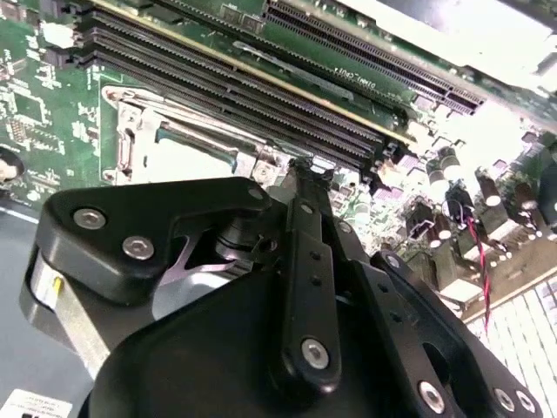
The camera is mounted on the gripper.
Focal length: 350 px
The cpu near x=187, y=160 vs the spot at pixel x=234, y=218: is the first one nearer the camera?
no
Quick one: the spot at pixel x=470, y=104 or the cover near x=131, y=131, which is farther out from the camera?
the cover near x=131, y=131
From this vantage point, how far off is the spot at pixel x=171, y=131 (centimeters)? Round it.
17 cm
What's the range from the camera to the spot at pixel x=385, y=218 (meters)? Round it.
0.19 m
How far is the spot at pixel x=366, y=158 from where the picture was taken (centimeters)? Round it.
16 cm
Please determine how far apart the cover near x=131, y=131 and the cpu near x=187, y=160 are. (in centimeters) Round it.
3 cm
